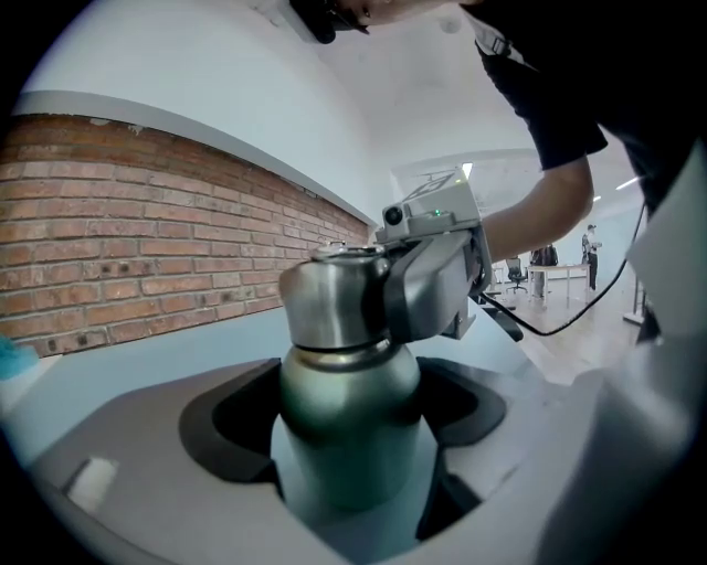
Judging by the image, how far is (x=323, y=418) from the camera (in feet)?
0.236

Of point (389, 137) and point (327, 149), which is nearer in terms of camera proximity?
point (327, 149)

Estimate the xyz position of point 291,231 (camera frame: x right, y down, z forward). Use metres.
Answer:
(-0.315, -0.272, 0.805)

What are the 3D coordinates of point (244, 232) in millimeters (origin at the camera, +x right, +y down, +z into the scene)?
(-426, -206, 579)

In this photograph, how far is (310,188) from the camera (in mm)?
842

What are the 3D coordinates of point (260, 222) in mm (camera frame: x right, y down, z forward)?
(-398, -267, 642)

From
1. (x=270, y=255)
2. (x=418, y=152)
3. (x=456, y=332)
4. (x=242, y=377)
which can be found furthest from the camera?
(x=418, y=152)

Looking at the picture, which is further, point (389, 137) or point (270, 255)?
point (389, 137)

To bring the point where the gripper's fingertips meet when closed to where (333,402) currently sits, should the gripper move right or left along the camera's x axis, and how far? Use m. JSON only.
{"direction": "left", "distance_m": 0.018}

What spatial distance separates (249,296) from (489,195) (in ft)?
12.957

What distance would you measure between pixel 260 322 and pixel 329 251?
51.8 centimetres

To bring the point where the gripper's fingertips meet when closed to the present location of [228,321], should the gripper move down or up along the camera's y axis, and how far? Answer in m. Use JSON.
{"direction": "down", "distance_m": 0.076}

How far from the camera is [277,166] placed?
602 millimetres

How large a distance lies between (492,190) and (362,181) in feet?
9.179

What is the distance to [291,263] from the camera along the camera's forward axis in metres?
0.798

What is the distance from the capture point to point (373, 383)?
0.075 meters

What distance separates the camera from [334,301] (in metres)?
0.074

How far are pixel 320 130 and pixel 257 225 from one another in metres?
0.758

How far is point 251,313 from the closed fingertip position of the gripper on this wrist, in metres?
0.641

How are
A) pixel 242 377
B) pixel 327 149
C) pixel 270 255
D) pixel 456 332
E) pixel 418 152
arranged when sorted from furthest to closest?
pixel 418 152 → pixel 327 149 → pixel 270 255 → pixel 456 332 → pixel 242 377

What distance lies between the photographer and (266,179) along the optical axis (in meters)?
0.655

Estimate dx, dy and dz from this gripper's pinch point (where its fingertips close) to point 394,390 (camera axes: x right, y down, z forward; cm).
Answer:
(1.4, 0.1, -3.3)

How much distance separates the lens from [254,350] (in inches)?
11.55

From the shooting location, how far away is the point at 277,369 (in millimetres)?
93

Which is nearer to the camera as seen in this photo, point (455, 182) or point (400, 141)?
point (455, 182)

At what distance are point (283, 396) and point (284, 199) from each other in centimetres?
89.3

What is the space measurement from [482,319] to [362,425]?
406 mm
